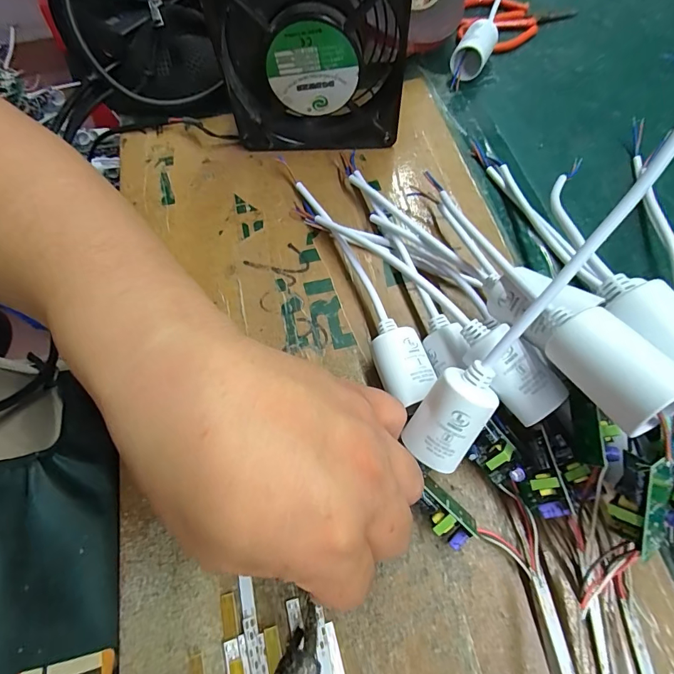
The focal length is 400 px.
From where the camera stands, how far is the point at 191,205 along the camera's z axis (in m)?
0.297

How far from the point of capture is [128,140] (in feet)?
1.080

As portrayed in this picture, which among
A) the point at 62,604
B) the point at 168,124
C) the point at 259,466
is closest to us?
the point at 259,466

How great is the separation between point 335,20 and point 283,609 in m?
0.324

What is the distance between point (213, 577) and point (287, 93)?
29.8 cm

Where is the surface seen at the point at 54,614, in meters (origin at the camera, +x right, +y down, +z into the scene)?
(-0.121, 0.119, 0.172)

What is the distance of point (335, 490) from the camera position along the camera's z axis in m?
0.125

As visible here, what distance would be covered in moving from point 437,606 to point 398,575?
0.022 meters

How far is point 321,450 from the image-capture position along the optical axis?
12.9 cm

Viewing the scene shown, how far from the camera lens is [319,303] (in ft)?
0.848

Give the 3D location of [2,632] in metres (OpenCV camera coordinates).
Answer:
(-0.127, 0.112, 0.151)

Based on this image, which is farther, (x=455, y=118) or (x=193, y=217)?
(x=455, y=118)

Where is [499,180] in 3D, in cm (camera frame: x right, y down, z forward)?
(11.9, -11.5, 29.3)

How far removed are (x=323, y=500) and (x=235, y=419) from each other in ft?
0.121

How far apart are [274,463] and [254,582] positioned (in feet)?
0.360

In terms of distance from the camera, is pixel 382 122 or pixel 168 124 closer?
pixel 382 122

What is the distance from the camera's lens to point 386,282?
0.264m

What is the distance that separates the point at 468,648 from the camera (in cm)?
18.1

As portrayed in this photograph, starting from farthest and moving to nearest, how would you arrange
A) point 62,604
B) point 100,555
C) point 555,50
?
point 555,50 → point 100,555 → point 62,604

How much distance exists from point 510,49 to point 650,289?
32.5 cm

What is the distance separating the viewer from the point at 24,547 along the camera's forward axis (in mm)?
171

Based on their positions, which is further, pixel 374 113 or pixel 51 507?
pixel 374 113

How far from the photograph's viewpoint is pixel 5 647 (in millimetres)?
150
